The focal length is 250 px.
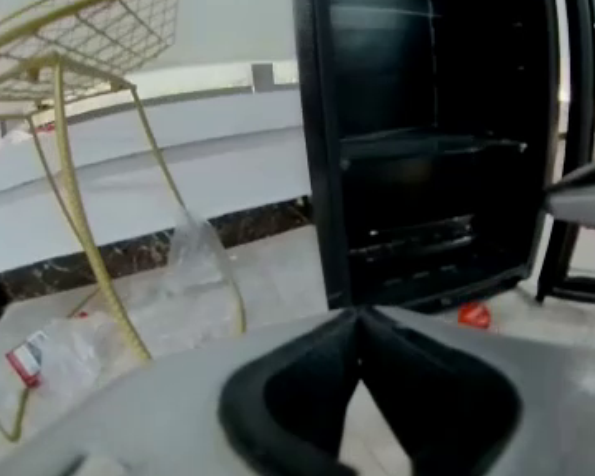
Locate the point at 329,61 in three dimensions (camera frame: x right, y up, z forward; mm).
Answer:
(25, 164, 195)

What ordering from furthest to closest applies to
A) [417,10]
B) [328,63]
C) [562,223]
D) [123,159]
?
1. [123,159]
2. [417,10]
3. [562,223]
4. [328,63]

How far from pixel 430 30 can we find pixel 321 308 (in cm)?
65.6

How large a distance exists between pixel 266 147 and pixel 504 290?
64.4 cm

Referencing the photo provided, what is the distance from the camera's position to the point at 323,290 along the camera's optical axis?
514 mm

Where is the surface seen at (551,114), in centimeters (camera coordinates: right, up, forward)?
(35.5, 16.1, 20.8)

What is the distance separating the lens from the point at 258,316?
48.5 centimetres

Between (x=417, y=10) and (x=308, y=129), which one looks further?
(x=417, y=10)

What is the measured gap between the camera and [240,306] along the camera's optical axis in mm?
510

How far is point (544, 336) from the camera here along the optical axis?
27.1 centimetres

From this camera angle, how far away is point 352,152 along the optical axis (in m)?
0.302

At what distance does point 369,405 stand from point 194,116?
659 millimetres

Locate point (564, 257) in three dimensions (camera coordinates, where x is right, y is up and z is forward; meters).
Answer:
(0.397, -0.053, 0.252)

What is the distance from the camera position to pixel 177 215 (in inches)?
21.89

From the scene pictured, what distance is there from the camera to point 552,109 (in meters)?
0.203

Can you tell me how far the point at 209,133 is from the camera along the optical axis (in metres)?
0.576

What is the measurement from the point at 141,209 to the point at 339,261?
553 mm

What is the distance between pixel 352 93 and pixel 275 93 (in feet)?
0.698

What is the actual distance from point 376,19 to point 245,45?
1.496ft

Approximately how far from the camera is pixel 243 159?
0.639 m

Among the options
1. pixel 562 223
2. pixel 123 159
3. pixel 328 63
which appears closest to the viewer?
pixel 328 63

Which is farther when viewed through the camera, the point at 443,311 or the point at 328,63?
the point at 443,311

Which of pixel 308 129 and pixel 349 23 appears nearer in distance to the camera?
pixel 308 129
